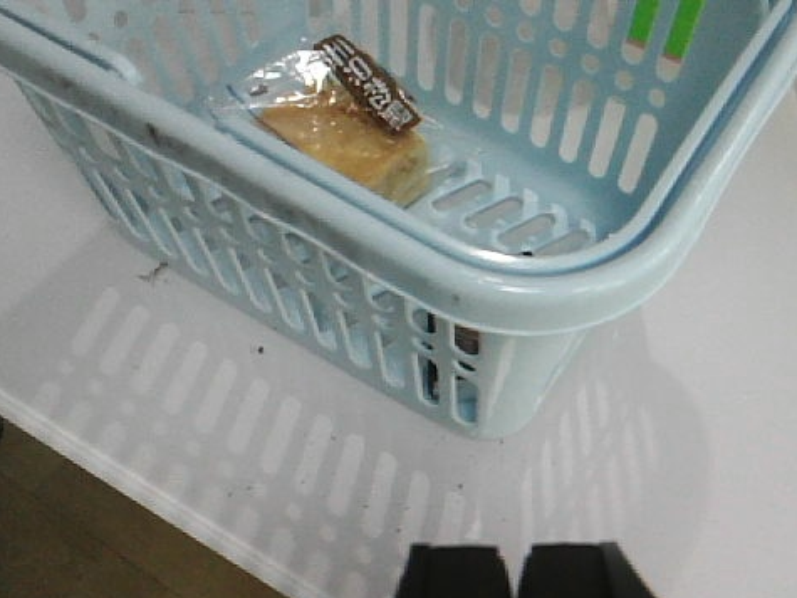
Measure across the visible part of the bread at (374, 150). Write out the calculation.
True size ≈ 7.9 cm
Edges: (290, 104), (427, 179)
Size in pixels = √((427 − 290)² + (179 − 104)²) = 156 px
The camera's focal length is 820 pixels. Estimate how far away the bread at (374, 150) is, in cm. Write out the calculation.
Distance = focal length × true size / size in pixels = 820 × 7.9 / 156 = 41.5 cm
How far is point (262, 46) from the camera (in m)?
0.49
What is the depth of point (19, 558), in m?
1.12
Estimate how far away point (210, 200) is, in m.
0.34
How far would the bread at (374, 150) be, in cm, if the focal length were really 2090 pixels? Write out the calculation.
Distance = focal length × true size / size in pixels = 2090 × 7.9 / 156 = 105.8 cm
